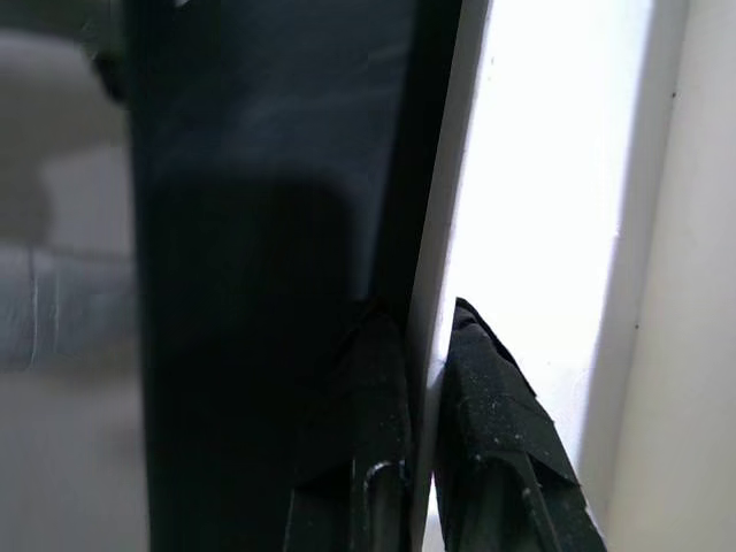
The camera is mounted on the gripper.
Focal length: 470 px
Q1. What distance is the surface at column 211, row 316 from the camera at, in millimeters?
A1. 105 mm

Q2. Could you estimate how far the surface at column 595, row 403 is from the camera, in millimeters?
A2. 148 mm

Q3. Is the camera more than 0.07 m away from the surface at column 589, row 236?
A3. yes

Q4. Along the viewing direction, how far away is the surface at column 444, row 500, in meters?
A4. 0.069 m

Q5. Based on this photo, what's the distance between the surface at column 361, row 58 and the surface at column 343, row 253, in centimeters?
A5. 4.7 cm

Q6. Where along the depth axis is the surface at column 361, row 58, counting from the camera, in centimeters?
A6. 11.0 cm

